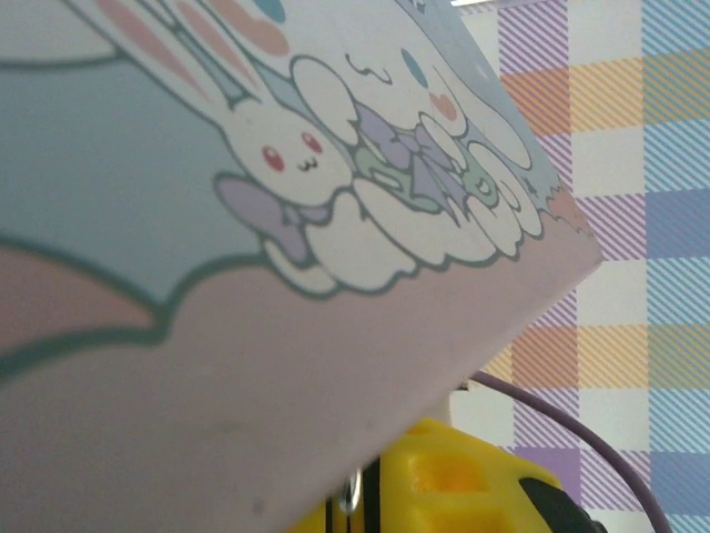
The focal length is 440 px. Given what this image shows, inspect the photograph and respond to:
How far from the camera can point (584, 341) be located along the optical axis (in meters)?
0.603

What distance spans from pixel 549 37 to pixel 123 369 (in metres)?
0.703

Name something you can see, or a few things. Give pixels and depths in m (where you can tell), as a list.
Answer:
- purple cable [591,436]
- tin [222,166]
- yellow block [467,478]: 0.064 m

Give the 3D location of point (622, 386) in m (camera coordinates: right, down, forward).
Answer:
(0.379, 0.165, 0.596)

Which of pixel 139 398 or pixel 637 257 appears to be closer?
pixel 139 398

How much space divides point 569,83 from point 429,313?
0.648 m

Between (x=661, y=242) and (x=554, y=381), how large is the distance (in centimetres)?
23.5

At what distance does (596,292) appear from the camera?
59.6 cm

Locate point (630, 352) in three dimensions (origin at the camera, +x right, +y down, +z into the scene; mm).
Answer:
(387, 116, 591)

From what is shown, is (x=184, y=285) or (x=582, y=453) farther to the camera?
(x=582, y=453)

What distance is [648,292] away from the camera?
0.582 m

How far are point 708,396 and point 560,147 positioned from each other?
15.25 inches

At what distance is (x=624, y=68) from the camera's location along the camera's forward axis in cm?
57.3

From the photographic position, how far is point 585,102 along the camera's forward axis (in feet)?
1.919

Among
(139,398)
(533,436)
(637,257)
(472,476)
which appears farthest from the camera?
(533,436)

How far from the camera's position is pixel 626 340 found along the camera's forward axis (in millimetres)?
591

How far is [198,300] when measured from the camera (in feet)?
0.152

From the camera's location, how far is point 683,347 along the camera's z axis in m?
0.577
